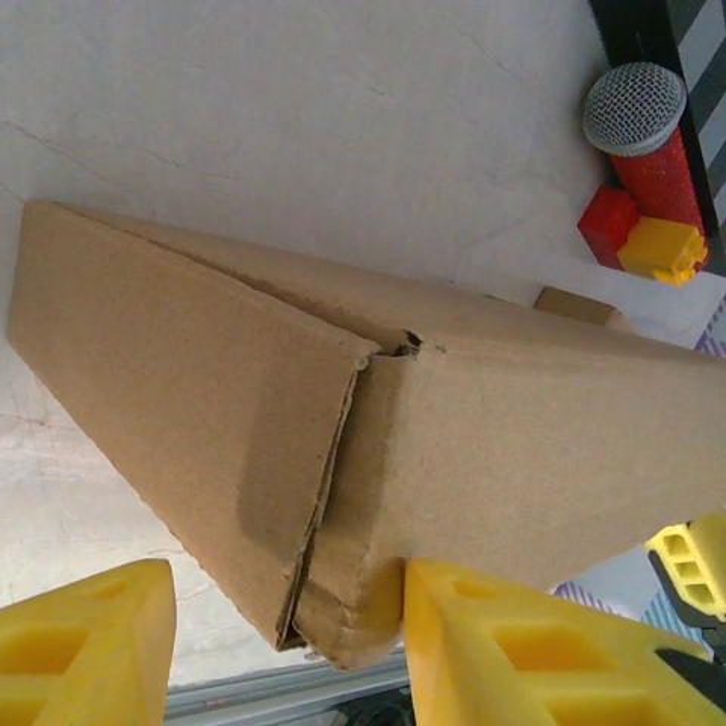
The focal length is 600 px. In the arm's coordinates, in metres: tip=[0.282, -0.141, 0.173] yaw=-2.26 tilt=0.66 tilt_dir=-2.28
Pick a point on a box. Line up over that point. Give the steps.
Box: at (489, 437)
Spot straight below the gripper: (286, 589)
Gap right in the picture ≈ 0.034 m
Gap up in the picture ≈ 0.018 m
Picture right, in the arm's axes = (cos(yaw), sin(yaw)) = (cos(-2.26), sin(-2.26)) = (-0.636, -0.772)
Picture up, in the arm's axes = (-sin(yaw), cos(yaw)) = (0.772, -0.636)
Move = gap right × picture right + gap up × picture up = 0.034 × (-0.636, -0.772) + 0.018 × (0.772, -0.636) = (-0.008, -0.038) m
New position = tip + move = (0.282, -0.141) + (-0.008, -0.038) = (0.274, -0.179) m
Length of the move = √((-0.008)² + (-0.038)²) = 0.039 m
Lined up before moving (within 0.02 m)? 0.039 ≥ 0.02, so no
